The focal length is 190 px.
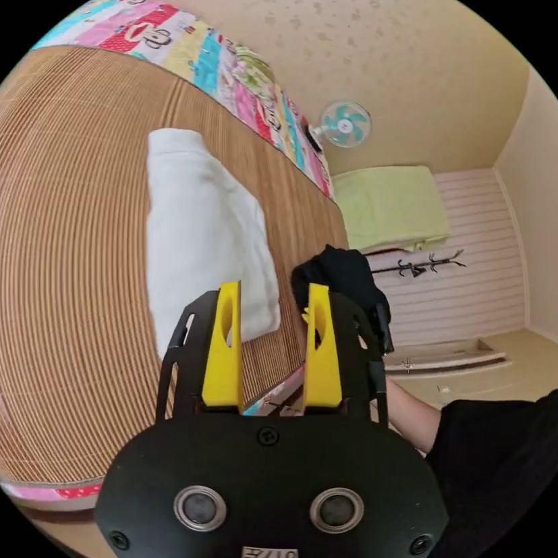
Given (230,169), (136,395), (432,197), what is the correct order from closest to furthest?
1. (136,395)
2. (230,169)
3. (432,197)

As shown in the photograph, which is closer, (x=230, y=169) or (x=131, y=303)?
(x=131, y=303)

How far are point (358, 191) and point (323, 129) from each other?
3.074ft

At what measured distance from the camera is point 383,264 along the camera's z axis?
7.166 feet

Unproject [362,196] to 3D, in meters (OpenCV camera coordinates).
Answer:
(0.921, -0.923, 1.877)

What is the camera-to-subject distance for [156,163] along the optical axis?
25.4cm

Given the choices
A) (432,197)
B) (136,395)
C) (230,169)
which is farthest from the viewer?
(432,197)

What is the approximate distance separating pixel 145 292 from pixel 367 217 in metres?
2.121

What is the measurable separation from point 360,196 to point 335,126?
98.7 centimetres

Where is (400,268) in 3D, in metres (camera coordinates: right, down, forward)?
(1.523, -0.141, 2.101)

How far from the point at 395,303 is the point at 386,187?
1.410 metres

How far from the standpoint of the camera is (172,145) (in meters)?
0.271

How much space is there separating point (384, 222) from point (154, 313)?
7.213 ft

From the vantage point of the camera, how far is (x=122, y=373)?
18.4 cm

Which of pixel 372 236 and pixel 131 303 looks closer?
pixel 131 303

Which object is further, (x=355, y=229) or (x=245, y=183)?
(x=355, y=229)

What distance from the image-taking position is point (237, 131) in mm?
497

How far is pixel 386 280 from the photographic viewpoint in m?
2.189

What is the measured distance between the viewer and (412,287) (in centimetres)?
205.5

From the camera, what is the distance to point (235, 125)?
0.491 m

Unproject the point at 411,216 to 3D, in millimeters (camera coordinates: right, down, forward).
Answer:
(1490, -725, 1782)

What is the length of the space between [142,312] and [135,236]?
0.115 m

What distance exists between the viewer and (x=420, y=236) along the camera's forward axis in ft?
5.822
